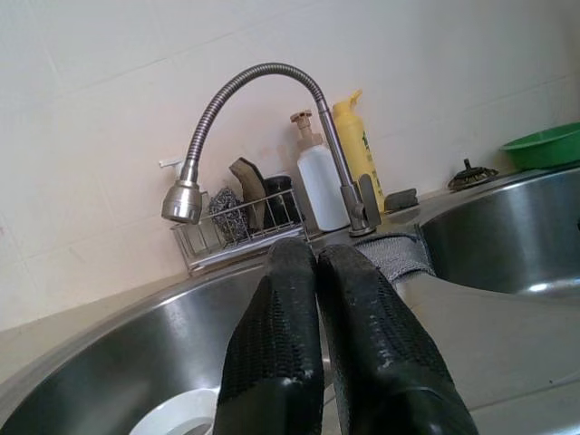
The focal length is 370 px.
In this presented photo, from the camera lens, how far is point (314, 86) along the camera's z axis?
48.5 cm

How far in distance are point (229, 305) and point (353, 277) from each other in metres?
0.492

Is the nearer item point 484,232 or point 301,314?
point 301,314

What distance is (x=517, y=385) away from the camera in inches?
6.57

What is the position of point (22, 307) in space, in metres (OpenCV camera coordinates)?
(-0.481, 0.160, 0.654)

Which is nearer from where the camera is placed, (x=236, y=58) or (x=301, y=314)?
(x=301, y=314)

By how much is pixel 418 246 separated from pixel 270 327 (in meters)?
0.411

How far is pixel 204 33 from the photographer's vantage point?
1.975 feet

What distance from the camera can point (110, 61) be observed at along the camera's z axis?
60.6cm

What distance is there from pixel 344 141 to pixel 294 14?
0.228m

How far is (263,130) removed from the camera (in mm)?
617

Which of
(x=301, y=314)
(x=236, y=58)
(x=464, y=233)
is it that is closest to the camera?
(x=301, y=314)

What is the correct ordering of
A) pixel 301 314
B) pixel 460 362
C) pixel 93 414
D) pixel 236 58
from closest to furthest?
pixel 301 314, pixel 460 362, pixel 93 414, pixel 236 58

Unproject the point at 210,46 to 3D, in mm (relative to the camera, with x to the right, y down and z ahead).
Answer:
(-133, -283, 604)

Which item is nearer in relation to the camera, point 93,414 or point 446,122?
point 93,414

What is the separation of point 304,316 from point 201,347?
49.9 centimetres

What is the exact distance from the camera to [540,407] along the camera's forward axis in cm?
15.0

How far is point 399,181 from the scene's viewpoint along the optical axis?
62.2cm

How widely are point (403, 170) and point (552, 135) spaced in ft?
0.800

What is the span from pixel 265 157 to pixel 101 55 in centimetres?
32.0

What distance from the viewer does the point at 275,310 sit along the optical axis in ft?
0.215

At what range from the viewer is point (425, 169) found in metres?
0.621

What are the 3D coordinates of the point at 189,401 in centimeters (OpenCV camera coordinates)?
(-13.2, 23.7, 47.5)
